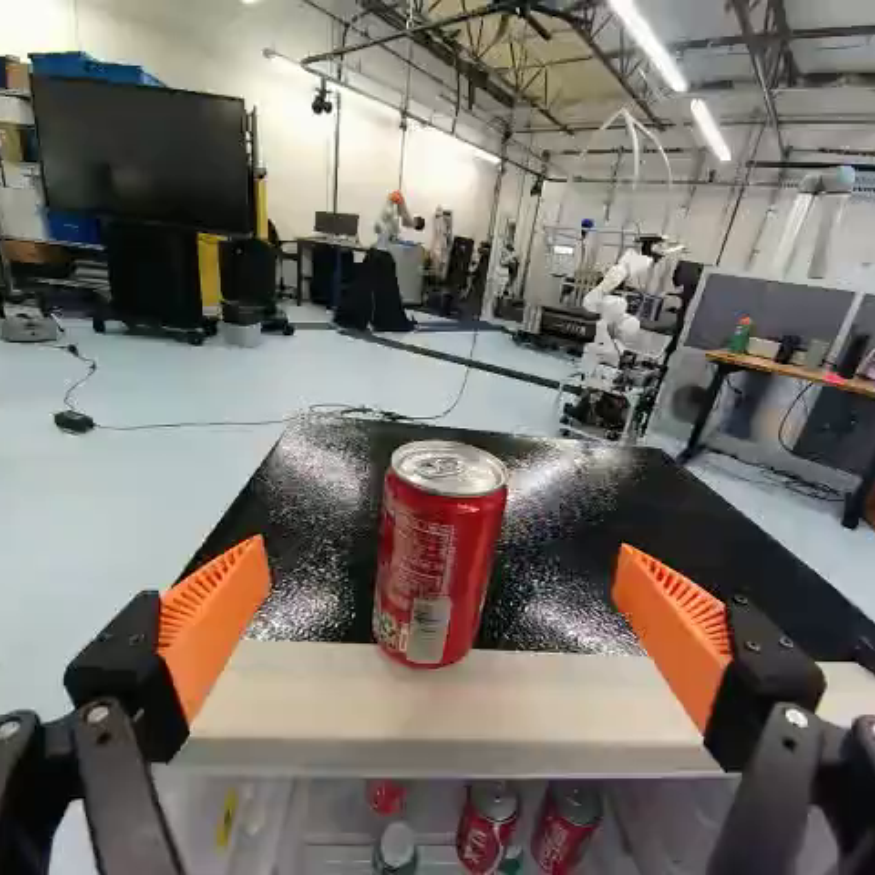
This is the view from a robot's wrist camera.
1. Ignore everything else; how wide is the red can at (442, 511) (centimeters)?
6.3 cm
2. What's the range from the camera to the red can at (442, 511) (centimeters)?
22.9 cm
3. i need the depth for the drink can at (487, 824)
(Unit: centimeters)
42.6 cm
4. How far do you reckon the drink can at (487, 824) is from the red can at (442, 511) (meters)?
0.389 m
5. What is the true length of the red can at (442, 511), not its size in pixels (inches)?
5.3 in
